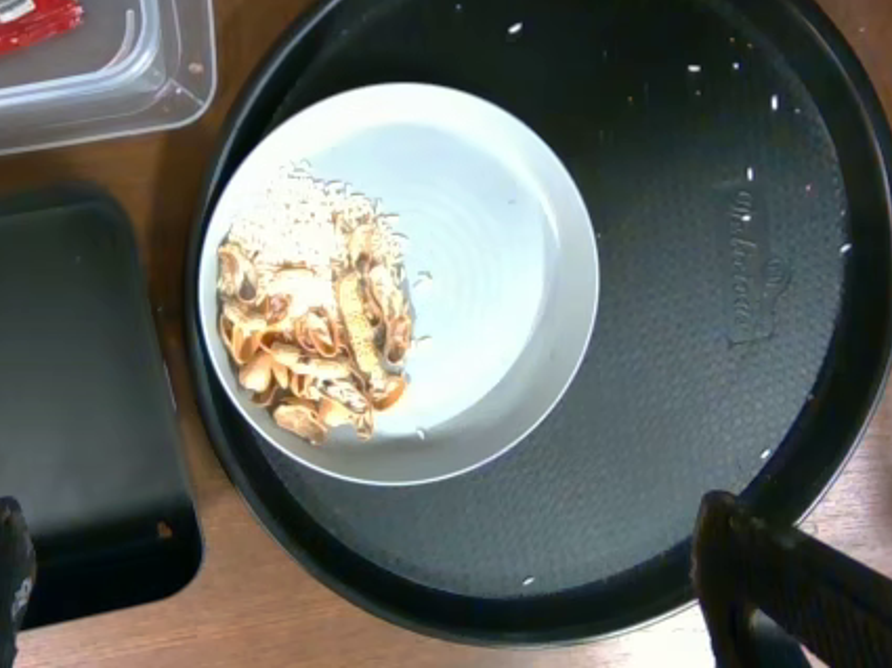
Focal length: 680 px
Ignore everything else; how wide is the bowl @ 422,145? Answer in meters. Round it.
About 0.19 m.
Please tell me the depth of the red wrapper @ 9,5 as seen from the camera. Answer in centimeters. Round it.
About 28 cm.
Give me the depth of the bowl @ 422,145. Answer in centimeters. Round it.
About 32 cm.
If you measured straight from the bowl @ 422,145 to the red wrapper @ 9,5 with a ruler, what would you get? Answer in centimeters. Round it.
About 19 cm.
